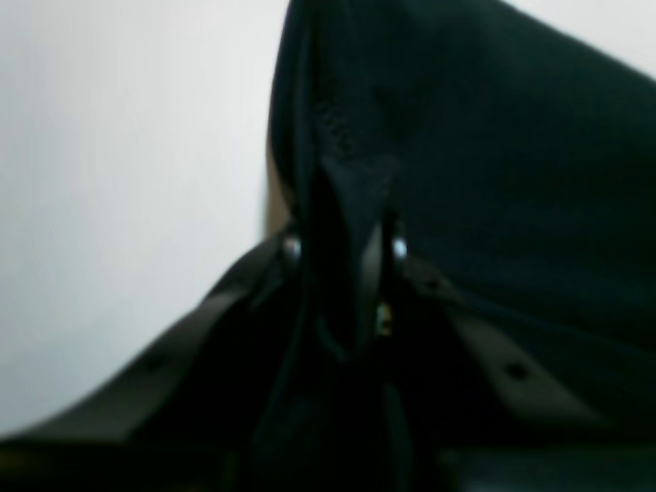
What distance is point column 121, row 276 from the camera at? No need to be exact. Spell it out.
twelve centimetres

the camera and point column 141, row 84 more than 6 centimetres apart? (yes/no)
yes

From this vantage point, how far off is point column 46, row 190? No need to be exact. Spell it out.
twelve centimetres

